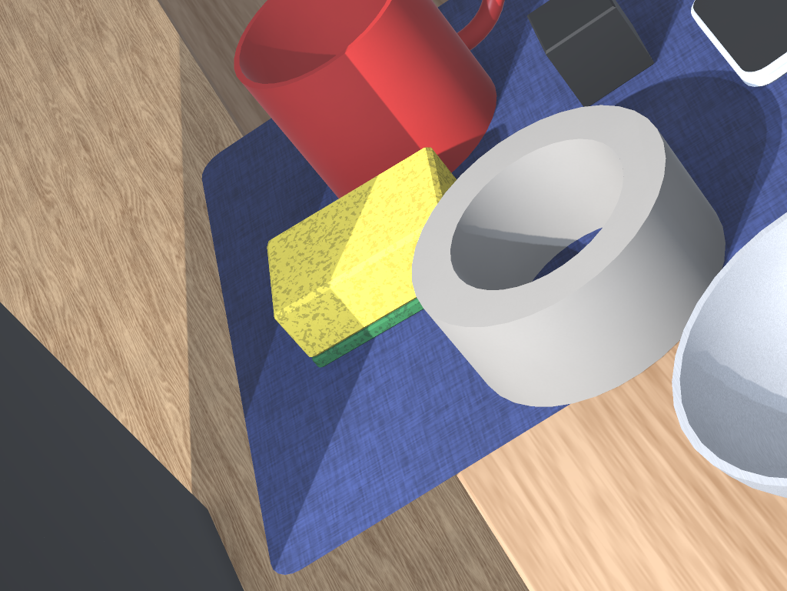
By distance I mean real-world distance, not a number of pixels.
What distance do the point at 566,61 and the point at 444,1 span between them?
16.0 centimetres

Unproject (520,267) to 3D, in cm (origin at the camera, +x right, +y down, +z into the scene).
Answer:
(5.1, -1.1, 91.2)

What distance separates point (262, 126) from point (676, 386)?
0.414 m

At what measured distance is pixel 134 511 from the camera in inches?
79.52

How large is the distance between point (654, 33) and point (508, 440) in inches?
8.73

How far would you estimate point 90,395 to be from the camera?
2.200 m

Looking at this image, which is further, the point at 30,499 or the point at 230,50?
the point at 30,499

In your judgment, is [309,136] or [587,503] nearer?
[587,503]

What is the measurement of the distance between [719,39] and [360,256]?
0.174 metres

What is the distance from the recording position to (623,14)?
979mm

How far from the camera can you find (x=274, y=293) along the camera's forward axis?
0.951 meters

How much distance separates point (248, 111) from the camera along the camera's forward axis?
1.144 m

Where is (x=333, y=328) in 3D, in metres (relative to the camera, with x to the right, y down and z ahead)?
(-0.025, 0.014, 0.946)

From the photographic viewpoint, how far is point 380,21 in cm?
96.2

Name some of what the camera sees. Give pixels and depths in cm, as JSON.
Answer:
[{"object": "cube", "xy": [590, 45], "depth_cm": 95.9}, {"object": "sponge", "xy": [356, 260], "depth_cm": 93.3}]

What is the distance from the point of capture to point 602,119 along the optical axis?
877mm

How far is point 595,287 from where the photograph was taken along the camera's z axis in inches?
32.18

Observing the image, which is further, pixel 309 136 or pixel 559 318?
pixel 309 136
